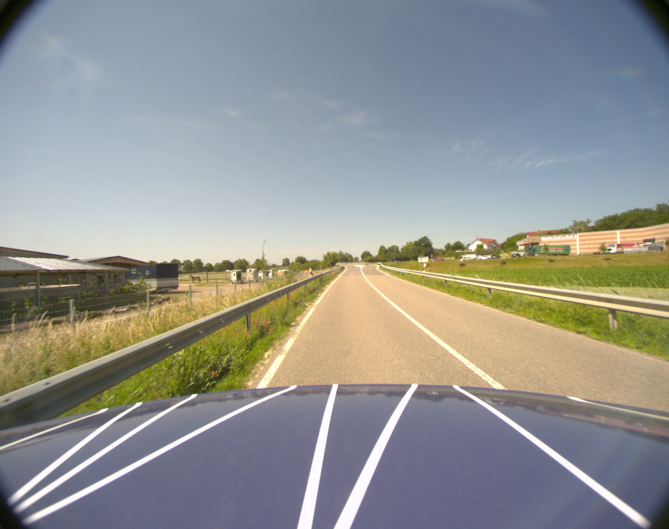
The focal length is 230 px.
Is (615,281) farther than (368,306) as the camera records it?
Yes

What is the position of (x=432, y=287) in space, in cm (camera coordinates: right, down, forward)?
(556, 119, 1355)

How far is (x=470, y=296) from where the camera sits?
9820 millimetres

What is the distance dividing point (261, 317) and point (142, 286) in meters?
21.7

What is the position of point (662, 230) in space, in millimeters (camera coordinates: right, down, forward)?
(79288, -8901, 56926)

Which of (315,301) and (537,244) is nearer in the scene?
(315,301)

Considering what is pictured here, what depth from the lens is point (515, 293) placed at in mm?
7325

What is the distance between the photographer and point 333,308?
353 inches

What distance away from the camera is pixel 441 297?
10.9m

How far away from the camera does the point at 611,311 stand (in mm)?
4694

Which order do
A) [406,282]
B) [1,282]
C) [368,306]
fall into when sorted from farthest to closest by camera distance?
1. [1,282]
2. [406,282]
3. [368,306]

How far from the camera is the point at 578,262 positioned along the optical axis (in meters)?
57.4

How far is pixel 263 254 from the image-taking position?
82.0ft

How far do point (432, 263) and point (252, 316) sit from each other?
76.6m

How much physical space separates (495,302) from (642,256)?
78.9 meters

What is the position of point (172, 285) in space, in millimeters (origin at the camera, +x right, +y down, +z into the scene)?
(-20023, 2249, 28700)

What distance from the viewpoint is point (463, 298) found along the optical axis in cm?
998

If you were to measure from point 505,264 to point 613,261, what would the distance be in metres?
20.5

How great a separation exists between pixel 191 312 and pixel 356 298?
6702mm

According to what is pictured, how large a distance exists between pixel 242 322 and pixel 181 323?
3.75 metres

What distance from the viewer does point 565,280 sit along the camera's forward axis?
26.9m

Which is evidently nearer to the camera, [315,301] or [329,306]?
[329,306]

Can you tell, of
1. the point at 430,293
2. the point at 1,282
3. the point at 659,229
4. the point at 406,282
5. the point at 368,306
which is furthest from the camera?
the point at 659,229
